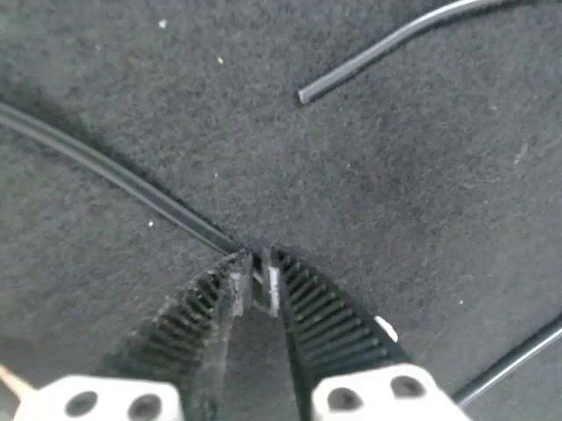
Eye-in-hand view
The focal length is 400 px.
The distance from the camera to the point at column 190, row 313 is 9.8 cm.
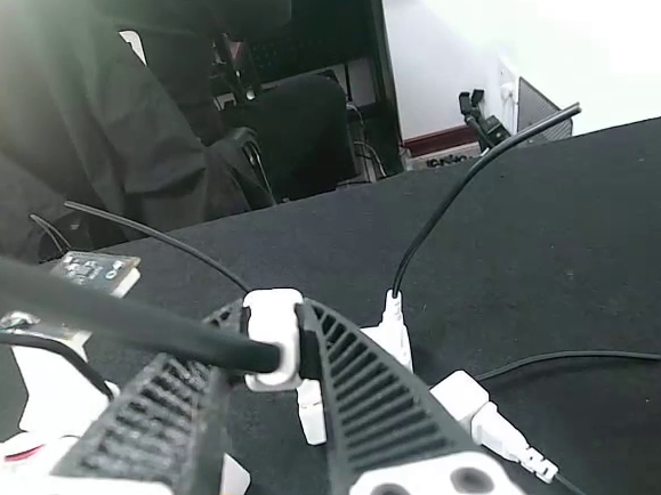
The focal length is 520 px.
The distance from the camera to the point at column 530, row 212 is 37.2 cm.
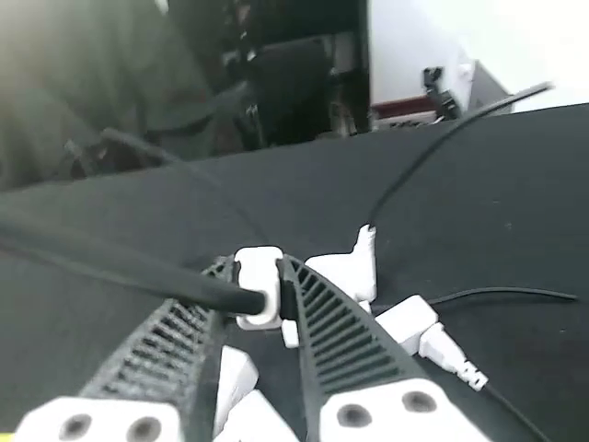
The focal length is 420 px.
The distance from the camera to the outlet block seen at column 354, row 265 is 27.8 cm.
